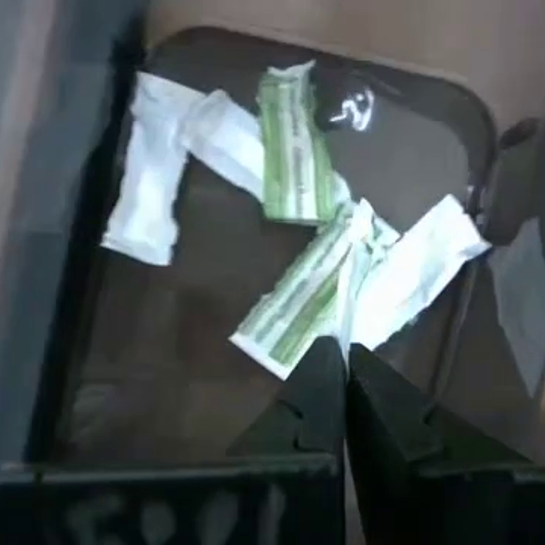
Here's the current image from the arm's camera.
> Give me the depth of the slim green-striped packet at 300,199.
about 15.8 cm
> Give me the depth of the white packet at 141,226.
about 16.1 cm
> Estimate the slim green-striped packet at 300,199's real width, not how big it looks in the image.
about 1.9 cm
